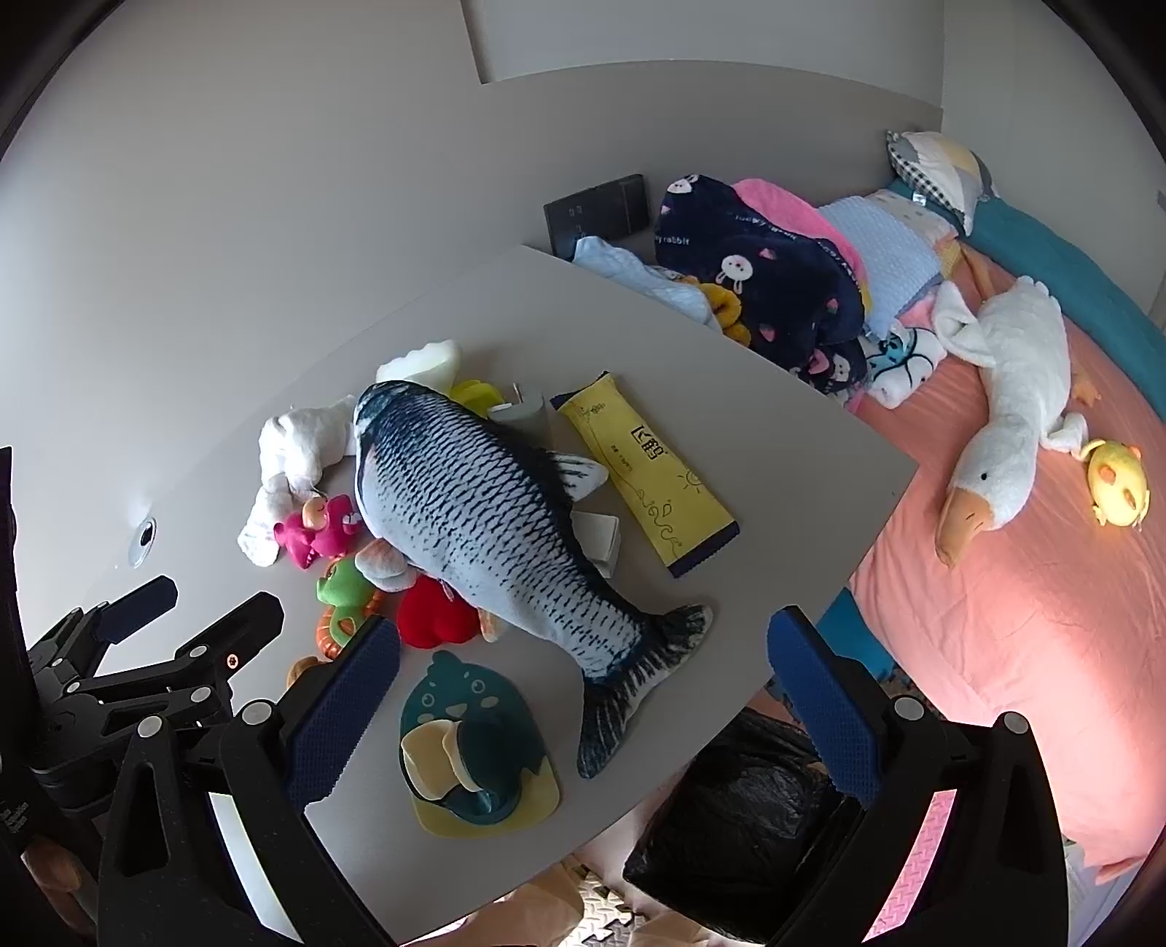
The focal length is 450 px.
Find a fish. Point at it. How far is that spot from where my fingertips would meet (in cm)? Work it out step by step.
Where the fingertips would meet: at (586, 612), depth ≈ 12.9 cm
Fish: at (475, 504), depth ≈ 20.0 cm
Ahead = object depth − fingertip depth = 20.0 − 12.9 = 7.1 cm
Right of the fingertips ≈ -5.0 cm
Down from the fingertips ≈ -3.0 cm
Total distance = √(ahead² + right² + down²) = √(7.1² + (-5.0)² + (-3.0)²) = 9.2 cm
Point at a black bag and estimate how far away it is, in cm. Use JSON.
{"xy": [747, 833], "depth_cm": 63.5}
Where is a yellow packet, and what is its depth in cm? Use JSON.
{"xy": [678, 511], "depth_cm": 25.1}
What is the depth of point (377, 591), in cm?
24.0
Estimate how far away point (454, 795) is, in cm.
16.9
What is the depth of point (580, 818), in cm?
17.6
